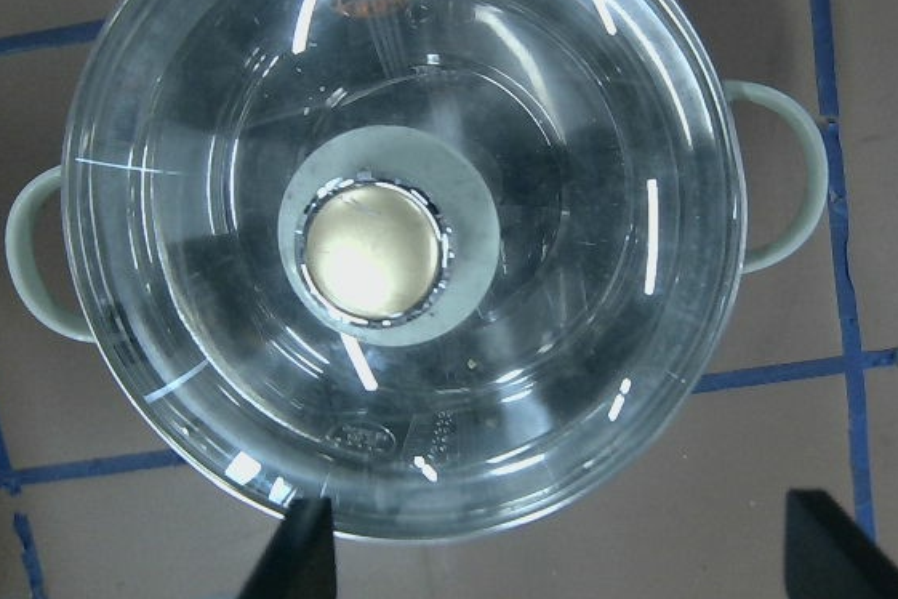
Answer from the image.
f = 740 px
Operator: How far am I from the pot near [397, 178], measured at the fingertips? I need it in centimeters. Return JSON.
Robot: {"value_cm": 10.4}
